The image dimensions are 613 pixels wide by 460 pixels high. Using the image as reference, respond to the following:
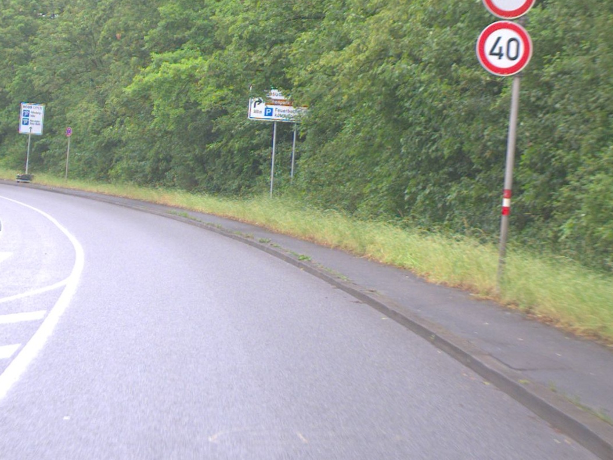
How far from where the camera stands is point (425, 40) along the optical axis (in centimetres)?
3289

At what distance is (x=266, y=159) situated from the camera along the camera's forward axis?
64058 mm

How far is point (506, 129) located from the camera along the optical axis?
30594mm

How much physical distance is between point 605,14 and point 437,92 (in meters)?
10.4

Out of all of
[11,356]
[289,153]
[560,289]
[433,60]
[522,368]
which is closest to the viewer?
[522,368]

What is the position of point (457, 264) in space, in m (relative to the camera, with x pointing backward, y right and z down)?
(-25.89, 1.96, 0.44)

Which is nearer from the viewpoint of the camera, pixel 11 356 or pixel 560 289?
pixel 11 356

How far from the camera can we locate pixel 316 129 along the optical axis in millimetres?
54987

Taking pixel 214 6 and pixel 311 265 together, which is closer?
pixel 311 265

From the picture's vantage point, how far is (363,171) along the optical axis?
4833cm

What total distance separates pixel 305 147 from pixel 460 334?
44531 millimetres

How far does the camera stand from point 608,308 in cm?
1730

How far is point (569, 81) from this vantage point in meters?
26.0

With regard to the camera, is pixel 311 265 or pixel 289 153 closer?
pixel 311 265

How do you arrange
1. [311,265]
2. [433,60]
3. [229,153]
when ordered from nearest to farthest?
[311,265], [433,60], [229,153]

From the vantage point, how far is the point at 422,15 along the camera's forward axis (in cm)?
3626

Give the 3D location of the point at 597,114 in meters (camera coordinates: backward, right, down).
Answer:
(-25.61, 3.73, -1.48)

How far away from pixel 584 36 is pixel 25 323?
33.9ft

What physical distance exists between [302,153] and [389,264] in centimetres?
3283

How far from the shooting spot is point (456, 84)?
32.2 m

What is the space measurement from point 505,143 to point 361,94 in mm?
13591

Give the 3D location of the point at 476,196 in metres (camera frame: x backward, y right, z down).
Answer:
(-33.72, 2.88, -0.57)

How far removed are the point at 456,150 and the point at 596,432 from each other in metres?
24.1
